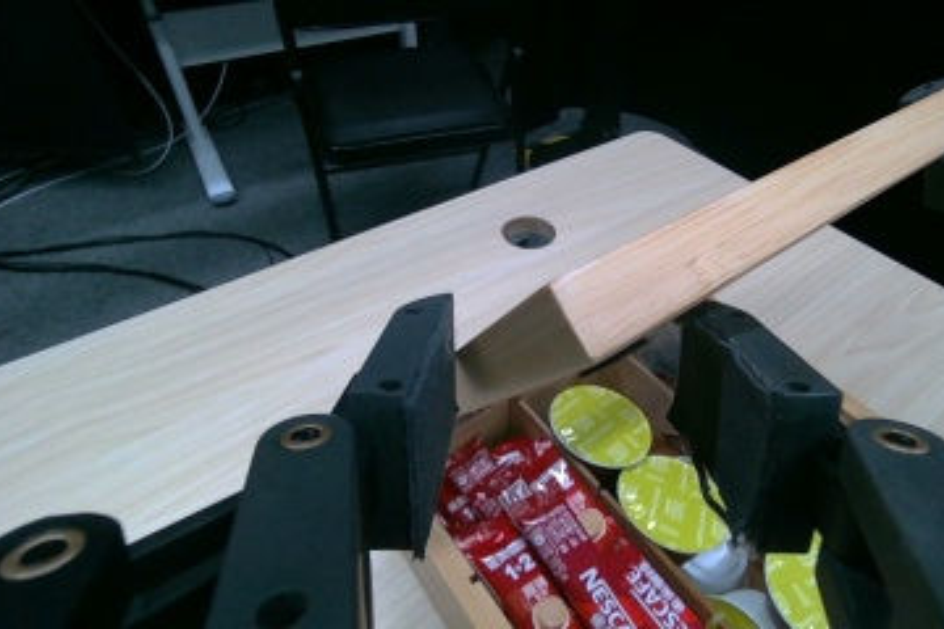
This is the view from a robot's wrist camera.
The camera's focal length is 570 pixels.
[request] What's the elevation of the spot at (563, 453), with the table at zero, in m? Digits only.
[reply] 0.073
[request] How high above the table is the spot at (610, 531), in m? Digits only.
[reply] 0.073
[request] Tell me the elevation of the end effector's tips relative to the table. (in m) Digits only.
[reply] 0.229
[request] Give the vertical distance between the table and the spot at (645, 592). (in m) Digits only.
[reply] 0.071
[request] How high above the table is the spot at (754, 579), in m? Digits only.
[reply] 0.020
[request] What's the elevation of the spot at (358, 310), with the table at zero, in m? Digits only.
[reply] 0.000
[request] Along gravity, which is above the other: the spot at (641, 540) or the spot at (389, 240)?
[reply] spot at (641, 540)
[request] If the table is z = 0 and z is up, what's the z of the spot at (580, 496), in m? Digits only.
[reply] 0.073
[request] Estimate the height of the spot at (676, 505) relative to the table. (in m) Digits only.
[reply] 0.072
